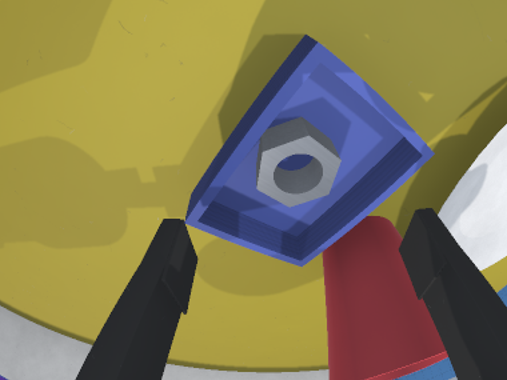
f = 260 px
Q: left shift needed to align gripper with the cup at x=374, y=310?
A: No.
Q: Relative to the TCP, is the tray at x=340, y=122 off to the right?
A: Yes.
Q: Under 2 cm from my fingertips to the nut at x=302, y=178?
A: No.
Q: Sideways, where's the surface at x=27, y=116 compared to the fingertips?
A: It's 5.6 in left.
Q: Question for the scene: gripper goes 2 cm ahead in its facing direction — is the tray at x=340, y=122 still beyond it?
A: Yes.
